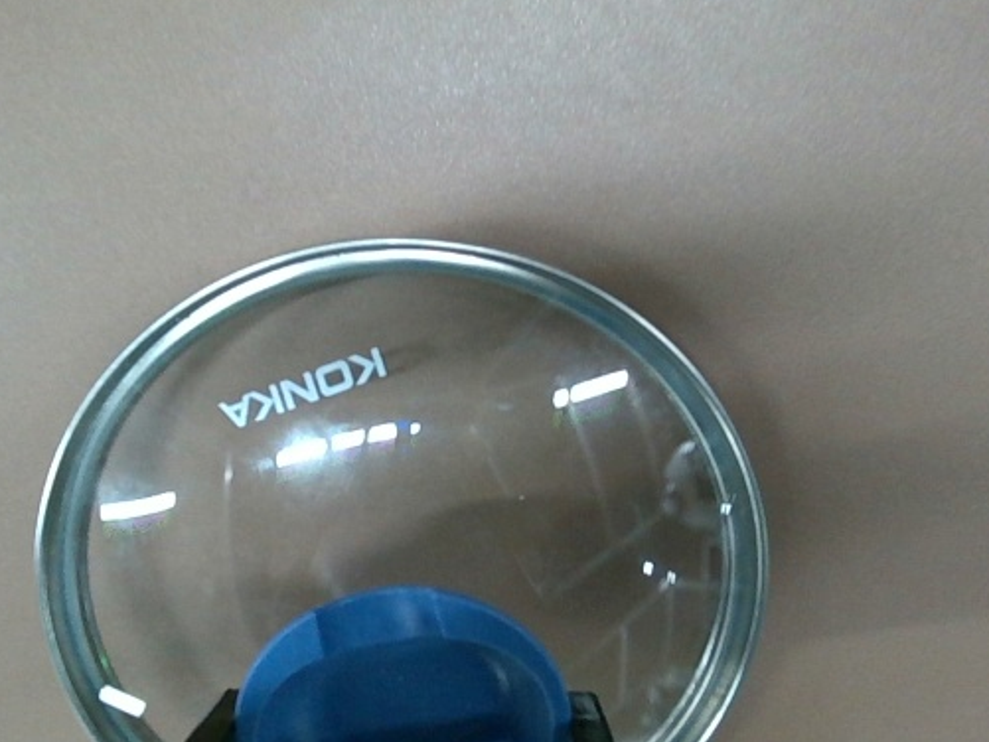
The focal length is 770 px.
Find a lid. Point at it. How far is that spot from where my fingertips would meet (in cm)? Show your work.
Where the fingertips would meet: at (408, 726), depth ≈ 16.4 cm
Lid: at (360, 417), depth ≈ 17.9 cm
Ahead = object depth - fingertip depth = 17.9 - 16.4 = 1.5 cm
Right of the fingertips ≈ -1.2 cm
Down from the fingertips ≈ -6.7 cm
Distance = √(ahead² + right² + down²) = √(1.5² + (-1.2)² + (-6.7)²) = 7.0 cm
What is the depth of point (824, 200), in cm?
16.0
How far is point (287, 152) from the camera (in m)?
0.17
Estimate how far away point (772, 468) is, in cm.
18.1
